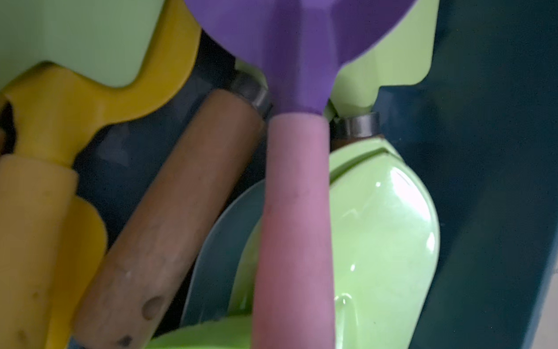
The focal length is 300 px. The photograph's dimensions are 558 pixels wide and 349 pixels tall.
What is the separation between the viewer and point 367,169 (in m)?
0.10

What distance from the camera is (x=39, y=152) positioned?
0.279 ft

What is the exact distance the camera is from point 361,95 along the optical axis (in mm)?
122

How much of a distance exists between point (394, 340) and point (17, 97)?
0.537 feet

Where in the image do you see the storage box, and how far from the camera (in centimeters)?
(504, 121), 10.9 centimeters

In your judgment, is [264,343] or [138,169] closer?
[264,343]

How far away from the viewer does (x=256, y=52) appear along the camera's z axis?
92 mm

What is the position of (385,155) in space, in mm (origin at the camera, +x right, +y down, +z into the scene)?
(37, -6, 101)

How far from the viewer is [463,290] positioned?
0.389 feet

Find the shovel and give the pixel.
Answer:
(297, 19)

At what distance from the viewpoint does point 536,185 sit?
0.10m

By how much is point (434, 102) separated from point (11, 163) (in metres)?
0.15

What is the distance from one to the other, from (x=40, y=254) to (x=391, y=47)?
133 millimetres

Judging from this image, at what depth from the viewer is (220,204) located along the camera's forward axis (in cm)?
10.0

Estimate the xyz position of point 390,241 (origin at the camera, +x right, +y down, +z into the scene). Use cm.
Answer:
(4.4, 2.5, 11.4)

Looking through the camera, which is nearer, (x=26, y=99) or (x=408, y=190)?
(x=26, y=99)

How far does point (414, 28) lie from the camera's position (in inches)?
4.74

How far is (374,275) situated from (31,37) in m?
0.13
